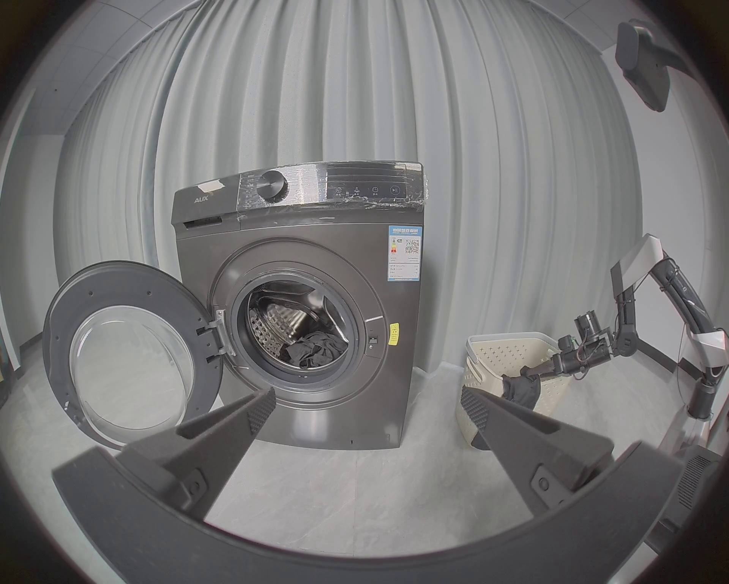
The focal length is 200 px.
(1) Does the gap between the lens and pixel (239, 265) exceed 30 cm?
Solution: yes
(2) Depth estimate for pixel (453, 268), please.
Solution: roughly 85.3 cm
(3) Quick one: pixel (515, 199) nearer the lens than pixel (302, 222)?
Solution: no
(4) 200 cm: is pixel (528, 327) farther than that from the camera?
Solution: no
